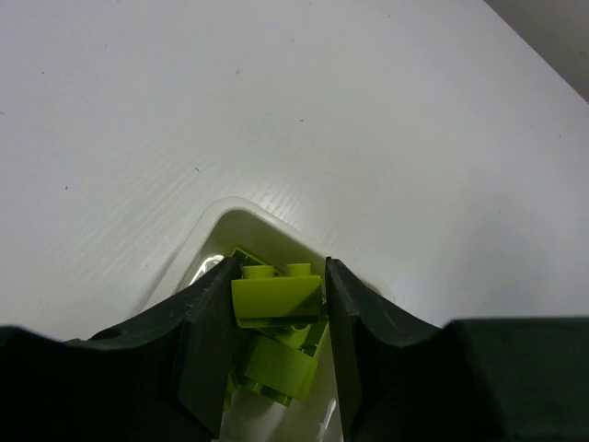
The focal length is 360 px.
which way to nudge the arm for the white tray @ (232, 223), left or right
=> Left
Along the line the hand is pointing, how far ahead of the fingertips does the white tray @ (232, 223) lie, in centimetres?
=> 2.0 centimetres
